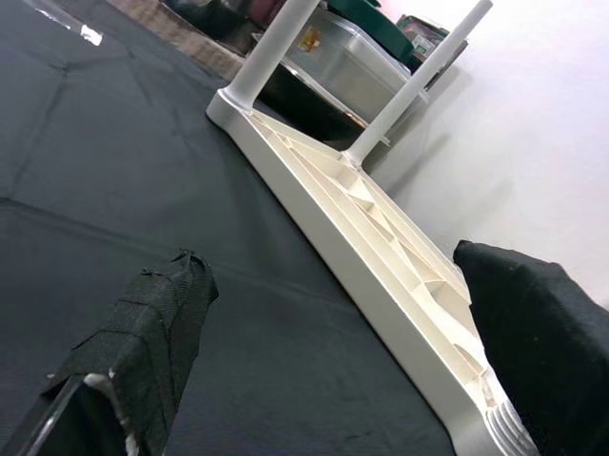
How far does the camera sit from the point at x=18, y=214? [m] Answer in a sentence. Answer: The depth of the point at x=18, y=214 is 0.202 m.
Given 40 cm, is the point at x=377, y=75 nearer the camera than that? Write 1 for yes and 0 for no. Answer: 0
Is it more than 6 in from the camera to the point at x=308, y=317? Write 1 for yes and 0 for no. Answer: 1
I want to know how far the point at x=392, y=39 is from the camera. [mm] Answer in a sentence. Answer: Relative to the camera, the point at x=392, y=39 sits at a depth of 861 mm.
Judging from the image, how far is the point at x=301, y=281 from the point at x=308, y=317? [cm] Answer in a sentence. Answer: The point at x=301, y=281 and the point at x=308, y=317 are 4.7 cm apart.
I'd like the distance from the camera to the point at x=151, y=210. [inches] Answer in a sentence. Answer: The camera sees the point at x=151, y=210 at a depth of 11.2 in.
